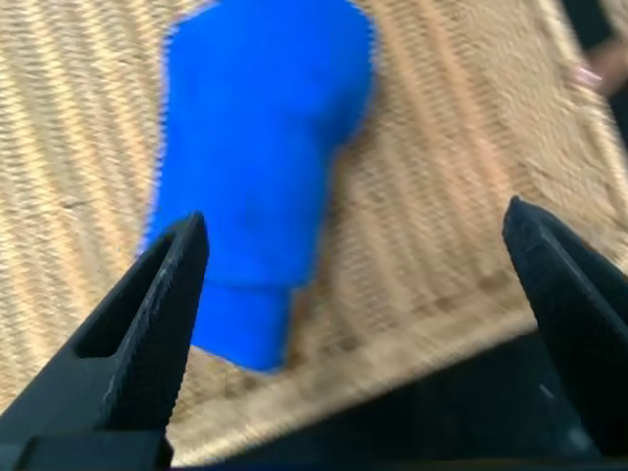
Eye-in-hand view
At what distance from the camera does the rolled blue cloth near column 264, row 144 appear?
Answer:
202 millimetres
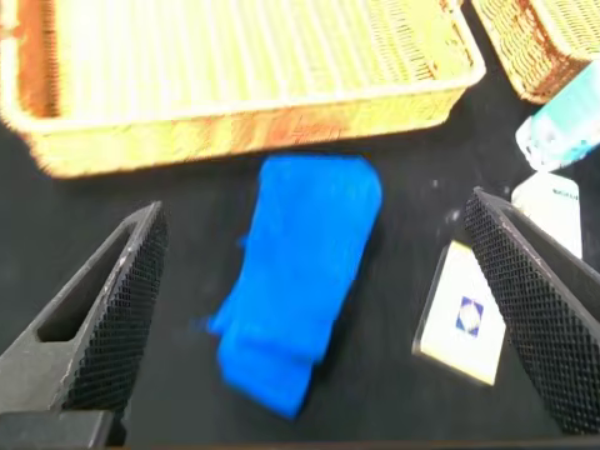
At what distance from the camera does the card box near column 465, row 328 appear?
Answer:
318 millimetres
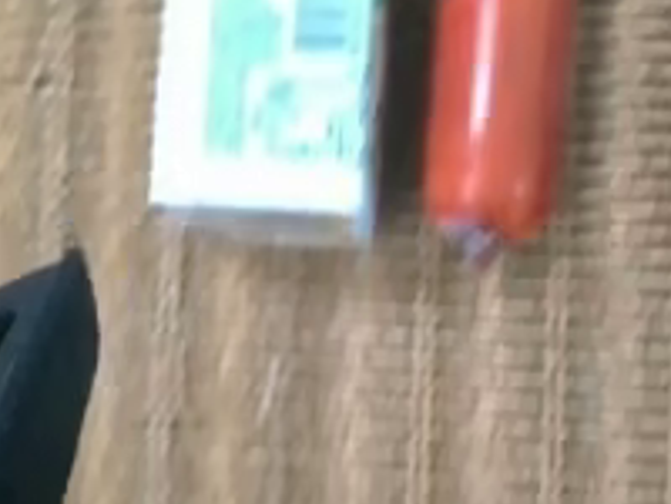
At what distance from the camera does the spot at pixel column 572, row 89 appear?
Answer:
247 millimetres
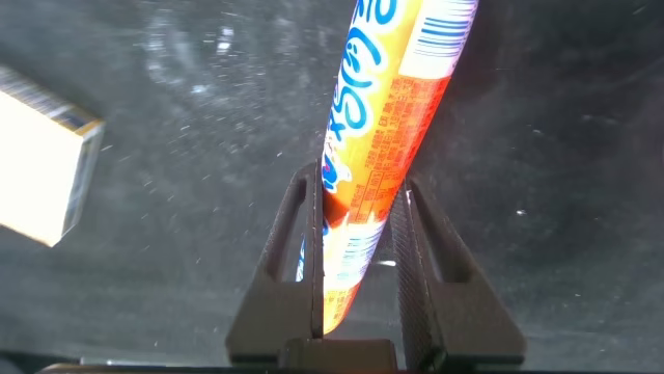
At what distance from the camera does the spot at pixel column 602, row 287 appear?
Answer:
190 millimetres
